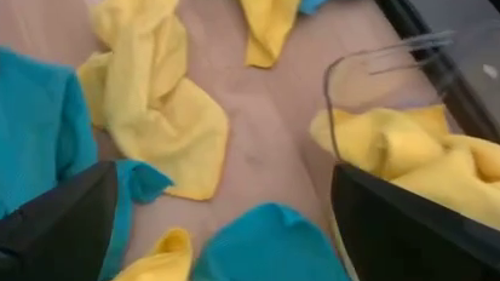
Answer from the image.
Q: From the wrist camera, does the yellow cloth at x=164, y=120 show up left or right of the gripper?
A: Left
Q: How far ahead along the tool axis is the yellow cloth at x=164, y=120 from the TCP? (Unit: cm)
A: 22.9 cm
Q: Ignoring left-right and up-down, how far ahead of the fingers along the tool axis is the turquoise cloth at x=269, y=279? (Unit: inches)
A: 5.6 in
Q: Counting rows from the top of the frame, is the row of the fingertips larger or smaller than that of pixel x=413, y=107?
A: Larger
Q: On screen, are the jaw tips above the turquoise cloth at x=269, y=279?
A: Yes
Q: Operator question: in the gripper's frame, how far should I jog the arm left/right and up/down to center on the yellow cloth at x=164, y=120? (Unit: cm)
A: Left: 3.7 cm, down: 7.6 cm
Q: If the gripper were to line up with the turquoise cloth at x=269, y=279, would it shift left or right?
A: Right
